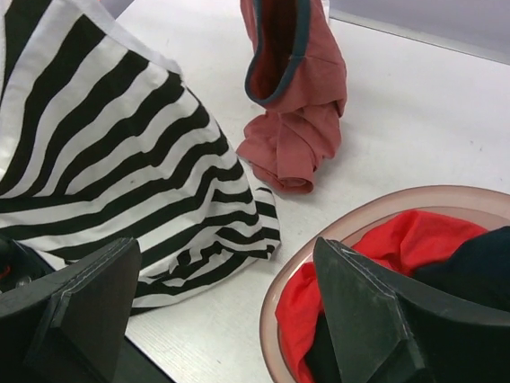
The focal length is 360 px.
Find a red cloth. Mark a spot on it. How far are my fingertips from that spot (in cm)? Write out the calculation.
Where the fingertips would meet: at (221, 238), depth ≈ 14.9 cm
Red cloth: at (296, 74), depth ≈ 43.1 cm
Ahead = object depth − fingertip depth = 43.1 − 14.9 = 28.2 cm
Right of the fingertips ≈ 8.7 cm
Down from the fingertips ≈ -16.5 cm
Total distance = √(ahead² + right² + down²) = √(28.2² + 8.7² + (-16.5)²) = 33.8 cm
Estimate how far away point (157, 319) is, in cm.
52.4
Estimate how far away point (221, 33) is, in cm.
76.3
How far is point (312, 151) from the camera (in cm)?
50.9
